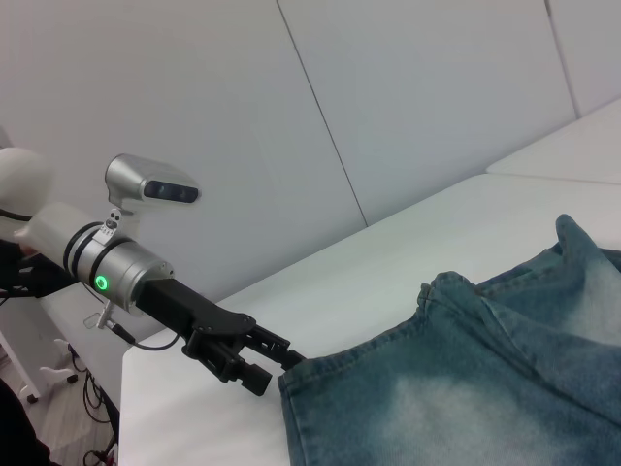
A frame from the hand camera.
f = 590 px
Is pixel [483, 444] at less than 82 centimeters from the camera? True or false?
true
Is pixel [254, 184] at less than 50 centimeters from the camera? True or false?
false
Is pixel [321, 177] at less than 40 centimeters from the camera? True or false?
false
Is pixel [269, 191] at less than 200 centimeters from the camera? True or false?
true
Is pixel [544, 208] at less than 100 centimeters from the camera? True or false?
true
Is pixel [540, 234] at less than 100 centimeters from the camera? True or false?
true
